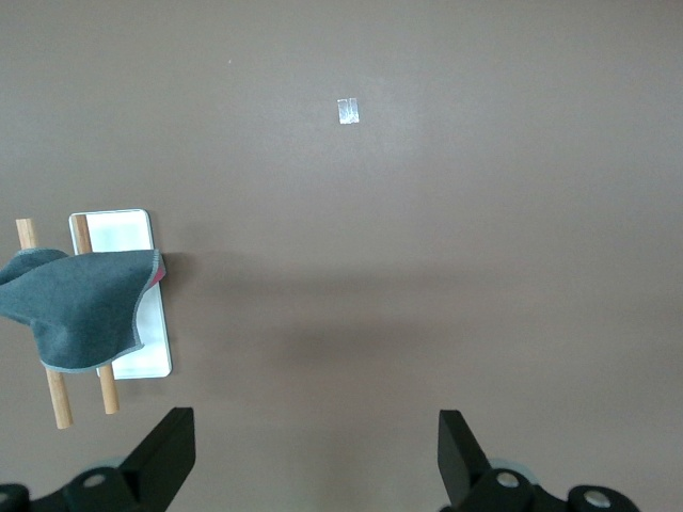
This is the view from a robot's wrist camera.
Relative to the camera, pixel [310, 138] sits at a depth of 534 millimetres.
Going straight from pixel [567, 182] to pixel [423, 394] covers 350 millimetres.
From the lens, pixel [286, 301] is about 577 millimetres away.
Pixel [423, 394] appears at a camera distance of 598 millimetres.
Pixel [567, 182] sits 537 millimetres from the camera.
